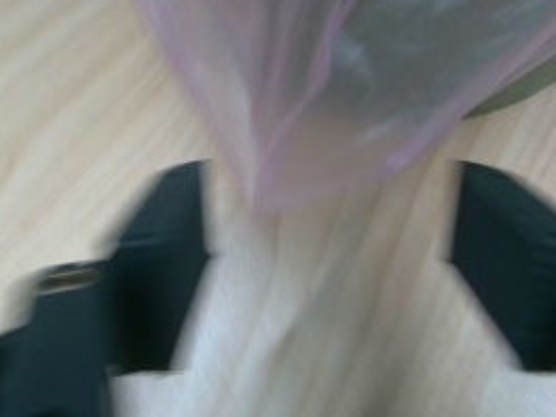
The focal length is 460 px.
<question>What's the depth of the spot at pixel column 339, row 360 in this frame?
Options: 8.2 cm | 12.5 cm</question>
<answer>12.5 cm</answer>
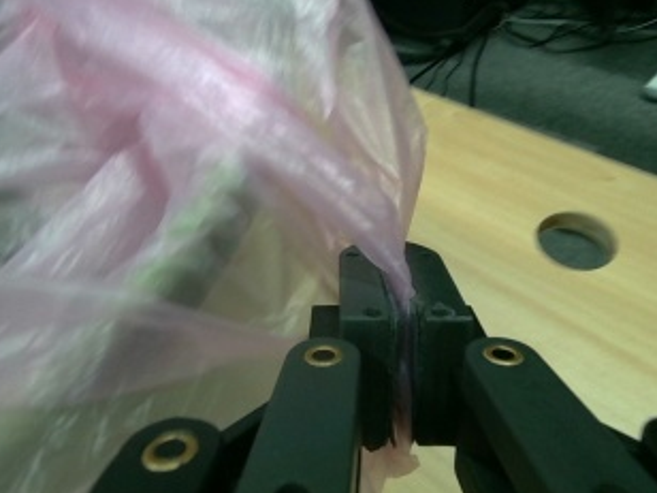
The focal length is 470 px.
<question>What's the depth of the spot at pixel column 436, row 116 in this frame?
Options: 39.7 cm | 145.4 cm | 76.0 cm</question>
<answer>39.7 cm</answer>
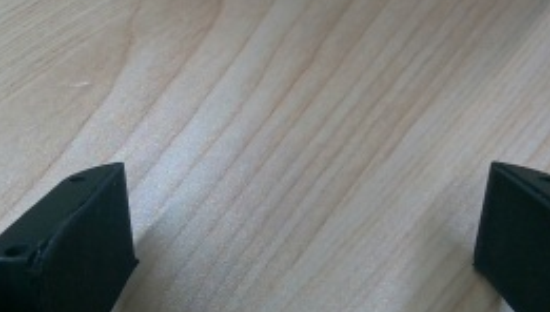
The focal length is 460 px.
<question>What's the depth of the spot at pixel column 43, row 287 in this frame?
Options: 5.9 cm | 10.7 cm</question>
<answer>5.9 cm</answer>
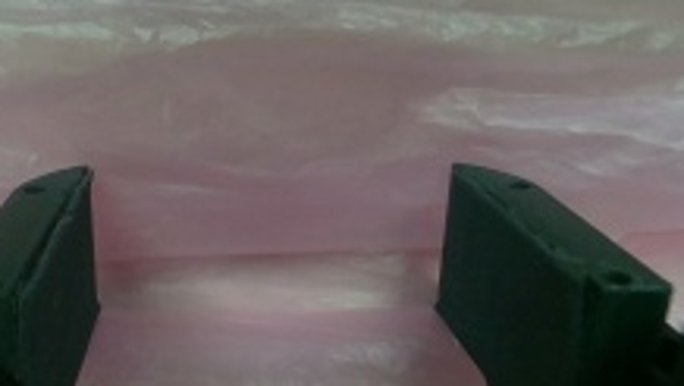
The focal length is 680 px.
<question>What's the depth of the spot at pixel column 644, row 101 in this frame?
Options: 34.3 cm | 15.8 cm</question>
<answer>15.8 cm</answer>
